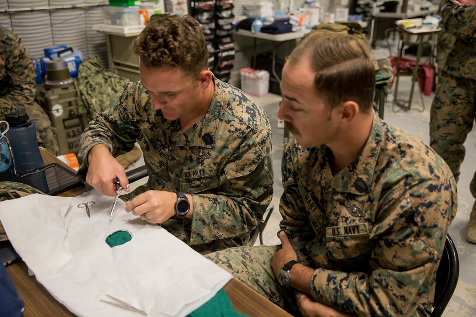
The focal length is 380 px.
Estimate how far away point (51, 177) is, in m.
1.354
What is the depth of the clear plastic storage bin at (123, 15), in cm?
328.7
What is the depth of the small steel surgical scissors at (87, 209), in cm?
116.9
